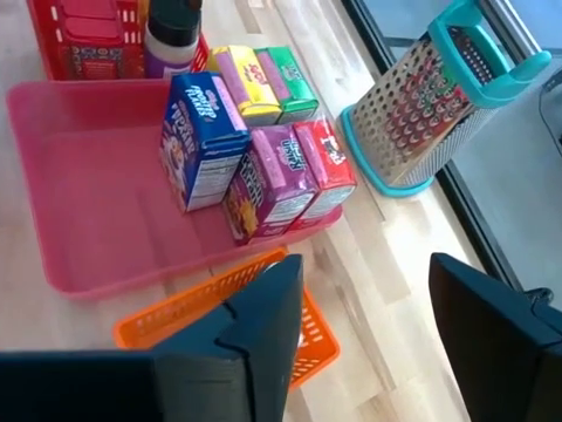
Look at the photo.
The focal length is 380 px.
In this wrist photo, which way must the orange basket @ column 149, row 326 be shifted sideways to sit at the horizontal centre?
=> Right.
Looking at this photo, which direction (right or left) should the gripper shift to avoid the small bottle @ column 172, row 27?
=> Right.
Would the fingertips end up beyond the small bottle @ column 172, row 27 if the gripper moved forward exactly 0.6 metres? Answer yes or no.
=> Yes.
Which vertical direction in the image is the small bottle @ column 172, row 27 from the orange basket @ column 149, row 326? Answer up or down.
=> Up.
